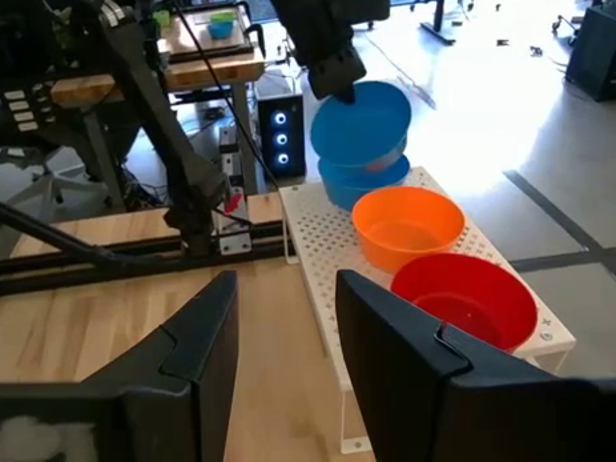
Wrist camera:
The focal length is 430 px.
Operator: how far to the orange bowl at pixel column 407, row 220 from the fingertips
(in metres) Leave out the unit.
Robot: 0.437
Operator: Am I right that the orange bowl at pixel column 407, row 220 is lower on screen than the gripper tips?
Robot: no
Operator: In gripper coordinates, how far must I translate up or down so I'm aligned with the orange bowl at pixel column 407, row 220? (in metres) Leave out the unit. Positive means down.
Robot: 0.126
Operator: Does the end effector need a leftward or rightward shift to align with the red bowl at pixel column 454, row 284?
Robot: right
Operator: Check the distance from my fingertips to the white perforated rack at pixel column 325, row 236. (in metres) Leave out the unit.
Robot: 0.431
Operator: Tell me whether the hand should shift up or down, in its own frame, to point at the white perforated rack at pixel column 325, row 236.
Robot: down
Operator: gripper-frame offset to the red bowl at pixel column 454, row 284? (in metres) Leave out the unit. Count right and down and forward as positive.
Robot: (0.185, 0.155, 0.281)
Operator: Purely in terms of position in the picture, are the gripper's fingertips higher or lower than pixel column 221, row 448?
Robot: higher
